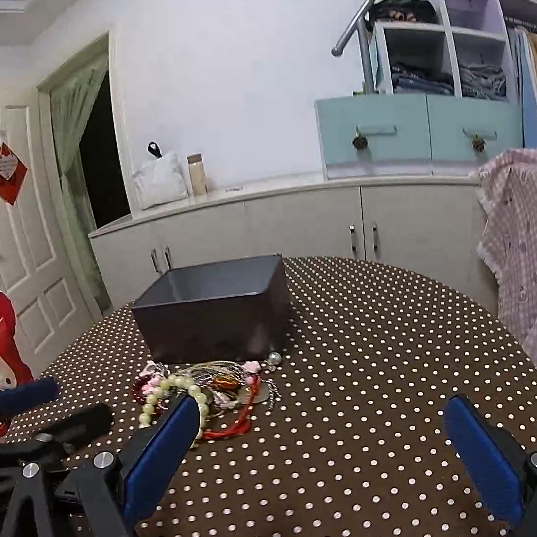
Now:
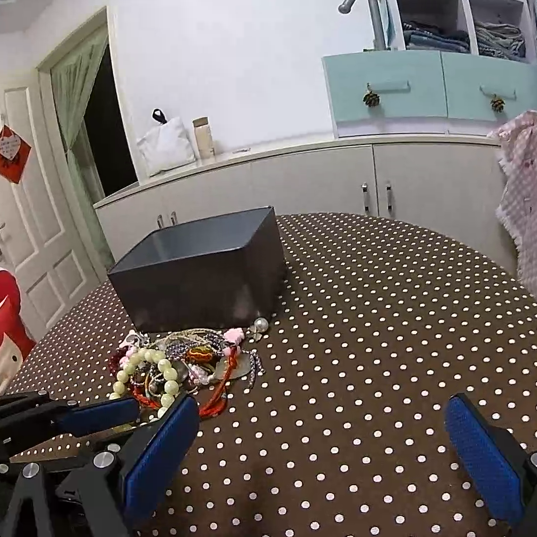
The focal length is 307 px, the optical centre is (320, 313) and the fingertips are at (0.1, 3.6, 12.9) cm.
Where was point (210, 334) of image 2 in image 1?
[230, 366]
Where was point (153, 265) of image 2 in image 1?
[176, 303]
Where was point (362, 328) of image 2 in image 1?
[363, 360]
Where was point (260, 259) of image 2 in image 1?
[273, 302]
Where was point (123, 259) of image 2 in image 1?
[142, 296]
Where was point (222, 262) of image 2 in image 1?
[238, 304]
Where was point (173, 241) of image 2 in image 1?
[186, 281]
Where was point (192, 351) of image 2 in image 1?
[219, 380]
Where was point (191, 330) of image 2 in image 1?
[213, 362]
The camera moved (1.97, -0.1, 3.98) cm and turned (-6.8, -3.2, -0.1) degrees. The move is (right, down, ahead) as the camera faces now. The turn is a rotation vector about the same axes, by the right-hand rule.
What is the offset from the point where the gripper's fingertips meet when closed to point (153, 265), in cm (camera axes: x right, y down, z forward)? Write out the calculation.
Match in image 1: (176, 303)
Lens distortion: too large to triangulate
Depth ≈ 20.9 cm
Right of the camera ≈ -12.9 cm
Down from the camera ≈ -3.7 cm
Offset = (right, down, depth) - fingertips = (-12.9, -3.7, 20.9) - (0.1, 3.6, 12.9) = (-13.0, -7.3, 8.0) cm
Between the fingers? no
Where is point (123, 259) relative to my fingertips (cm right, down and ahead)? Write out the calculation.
Match in image 1: (142, 296)
Lens distortion: too large to triangulate
Depth ≈ 24.2 cm
Right of the camera ≈ -18.6 cm
Down from the camera ≈ -5.0 cm
Offset = (right, down, depth) - fingertips = (-18.6, -5.0, 24.2) - (0.1, 3.6, 12.9) = (-18.7, -8.6, 11.3) cm
Between the fingers? no
